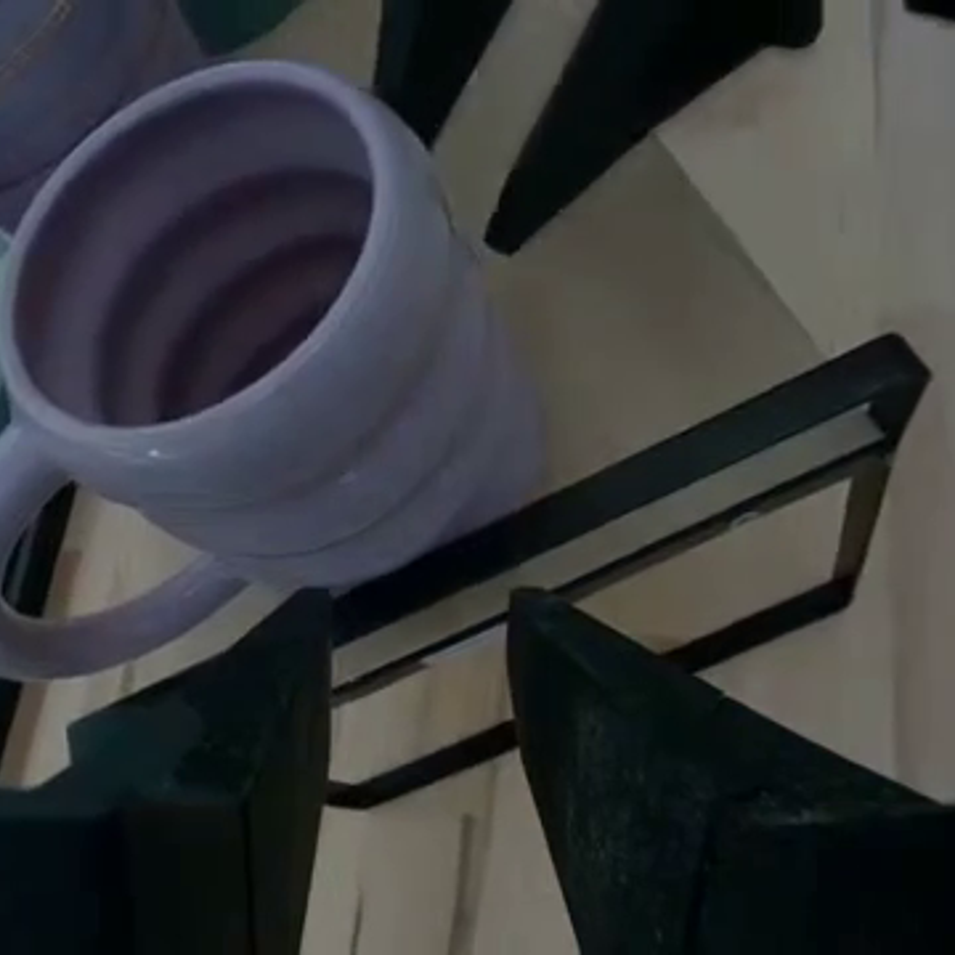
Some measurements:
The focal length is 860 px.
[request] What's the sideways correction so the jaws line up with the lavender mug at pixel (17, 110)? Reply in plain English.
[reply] The horizontal offset in the image from the tool tip to the lavender mug at pixel (17, 110) is 90 mm to the left.
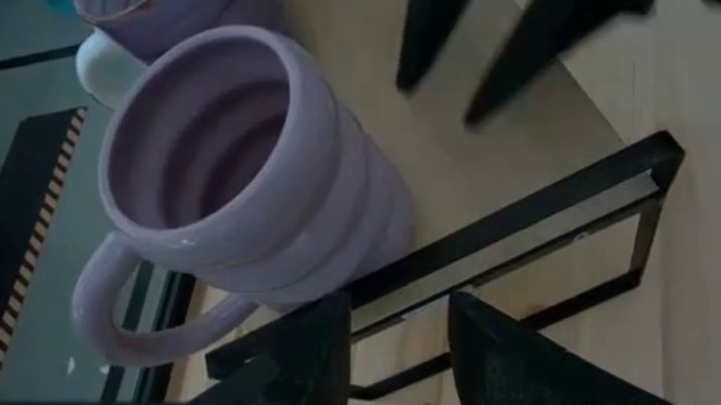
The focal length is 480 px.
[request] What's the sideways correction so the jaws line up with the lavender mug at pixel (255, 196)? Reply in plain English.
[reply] The horizontal offset in the image from the tool tip to the lavender mug at pixel (255, 196) is 41 mm to the left.
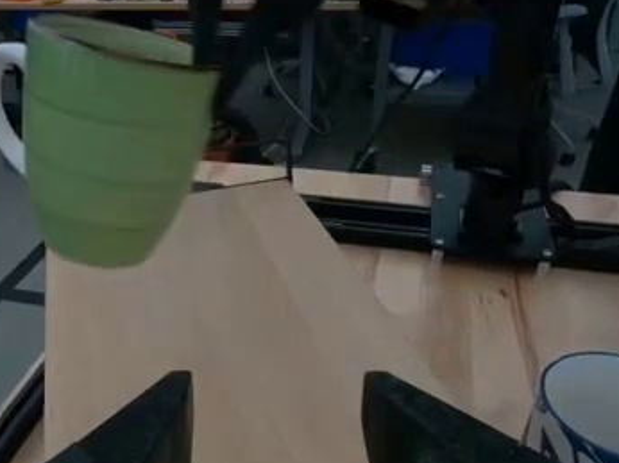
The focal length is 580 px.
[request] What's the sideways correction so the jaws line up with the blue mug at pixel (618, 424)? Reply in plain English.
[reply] The horizontal offset in the image from the tool tip to the blue mug at pixel (618, 424) is 202 mm to the right.
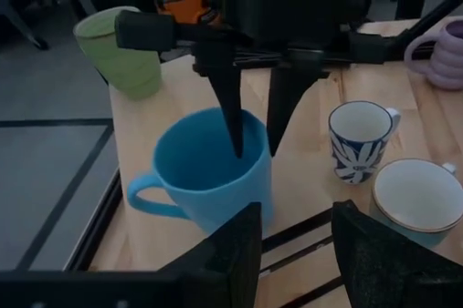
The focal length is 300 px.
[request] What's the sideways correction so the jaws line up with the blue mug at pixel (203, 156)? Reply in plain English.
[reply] The horizontal offset in the image from the tool tip to the blue mug at pixel (203, 156) is 71 mm to the left.
